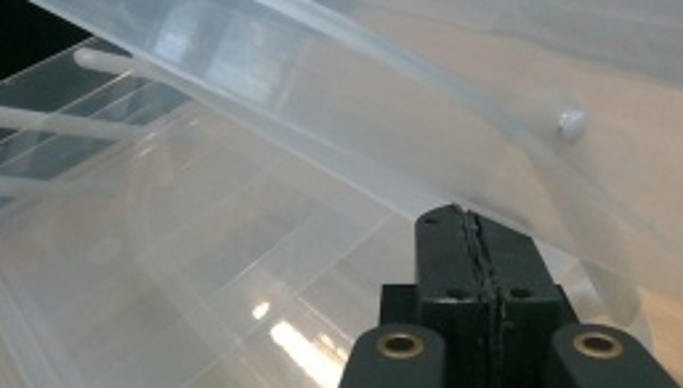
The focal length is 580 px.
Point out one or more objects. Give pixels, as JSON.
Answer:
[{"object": "lid", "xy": [386, 57]}]

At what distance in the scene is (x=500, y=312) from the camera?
0.079m

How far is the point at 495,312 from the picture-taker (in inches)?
3.13

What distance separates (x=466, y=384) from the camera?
0.264 ft

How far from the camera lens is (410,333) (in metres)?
0.074

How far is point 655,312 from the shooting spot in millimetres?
294

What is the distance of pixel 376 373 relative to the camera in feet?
0.219
